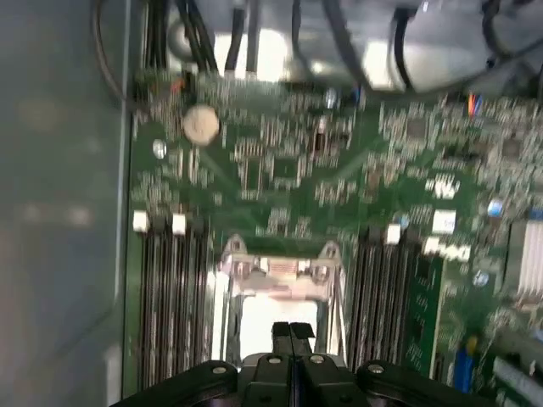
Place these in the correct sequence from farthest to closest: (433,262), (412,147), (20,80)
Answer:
1. (412,147)
2. (433,262)
3. (20,80)

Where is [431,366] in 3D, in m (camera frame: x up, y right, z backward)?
(-0.082, 0.083, -0.172)

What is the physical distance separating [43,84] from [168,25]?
112 millimetres

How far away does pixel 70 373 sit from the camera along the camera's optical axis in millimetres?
150

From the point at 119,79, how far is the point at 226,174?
0.076 m

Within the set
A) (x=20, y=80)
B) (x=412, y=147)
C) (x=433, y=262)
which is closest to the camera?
(x=20, y=80)

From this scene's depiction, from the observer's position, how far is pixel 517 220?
198mm

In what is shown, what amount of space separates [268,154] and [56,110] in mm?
106

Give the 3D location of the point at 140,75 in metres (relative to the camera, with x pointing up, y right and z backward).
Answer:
(0.075, -0.073, -0.187)

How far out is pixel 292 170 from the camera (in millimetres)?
195

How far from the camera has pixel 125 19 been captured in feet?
0.575

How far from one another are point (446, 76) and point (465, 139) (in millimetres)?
42

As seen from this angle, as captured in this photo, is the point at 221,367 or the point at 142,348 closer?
the point at 221,367

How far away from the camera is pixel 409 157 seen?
0.196 meters

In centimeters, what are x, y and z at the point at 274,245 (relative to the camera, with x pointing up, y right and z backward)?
(-2.2, 0.3, -19.8)

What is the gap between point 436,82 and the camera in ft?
0.675

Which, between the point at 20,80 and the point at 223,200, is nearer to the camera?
the point at 20,80

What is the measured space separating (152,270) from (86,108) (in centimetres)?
9.5

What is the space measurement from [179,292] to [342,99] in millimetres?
147

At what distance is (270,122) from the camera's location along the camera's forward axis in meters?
0.193

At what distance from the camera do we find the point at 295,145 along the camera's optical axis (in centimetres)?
19.4

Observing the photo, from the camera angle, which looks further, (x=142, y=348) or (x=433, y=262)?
(x=142, y=348)

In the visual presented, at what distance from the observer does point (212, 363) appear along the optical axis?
0.361ft
